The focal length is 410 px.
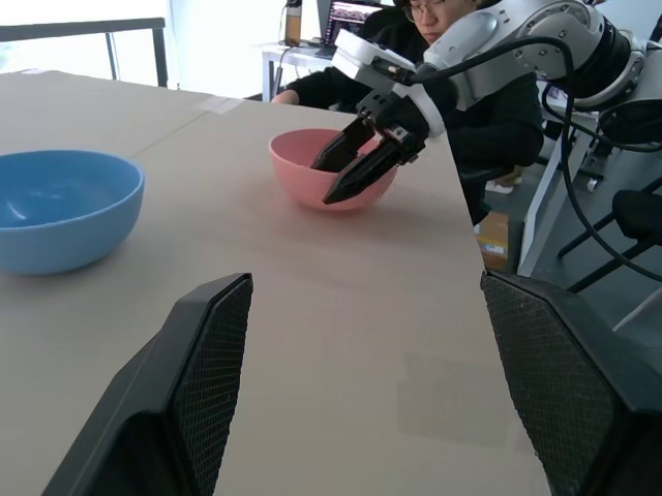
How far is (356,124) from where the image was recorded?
393mm

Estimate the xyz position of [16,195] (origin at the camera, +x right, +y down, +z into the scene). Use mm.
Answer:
(-266, -46, 339)

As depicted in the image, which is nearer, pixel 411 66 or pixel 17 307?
pixel 17 307

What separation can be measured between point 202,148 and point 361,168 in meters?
0.276

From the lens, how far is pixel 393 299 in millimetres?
314

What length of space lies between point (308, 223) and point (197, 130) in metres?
0.304

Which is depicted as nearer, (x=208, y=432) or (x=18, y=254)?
(x=208, y=432)

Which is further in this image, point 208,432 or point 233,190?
point 233,190

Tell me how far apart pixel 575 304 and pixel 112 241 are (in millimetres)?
305

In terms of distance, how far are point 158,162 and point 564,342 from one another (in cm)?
49.8

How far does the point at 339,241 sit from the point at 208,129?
1.128ft

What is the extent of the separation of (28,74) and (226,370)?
3.311ft

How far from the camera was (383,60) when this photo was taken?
1.085 feet

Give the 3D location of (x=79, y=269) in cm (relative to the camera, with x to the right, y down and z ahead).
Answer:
(-19.1, 1.4, 30.5)

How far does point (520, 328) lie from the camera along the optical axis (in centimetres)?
8.5

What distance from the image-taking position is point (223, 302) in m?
0.082

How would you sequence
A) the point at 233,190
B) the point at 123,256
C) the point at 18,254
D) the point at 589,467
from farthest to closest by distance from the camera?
the point at 233,190 → the point at 123,256 → the point at 18,254 → the point at 589,467

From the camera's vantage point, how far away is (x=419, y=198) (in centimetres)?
47.1

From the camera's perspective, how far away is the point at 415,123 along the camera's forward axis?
0.343 metres

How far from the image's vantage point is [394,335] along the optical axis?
282mm

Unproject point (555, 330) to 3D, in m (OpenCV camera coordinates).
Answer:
(0.039, 0.014, 0.071)

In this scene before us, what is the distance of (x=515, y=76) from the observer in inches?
13.90

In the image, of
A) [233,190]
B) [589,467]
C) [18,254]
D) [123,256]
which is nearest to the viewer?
[589,467]
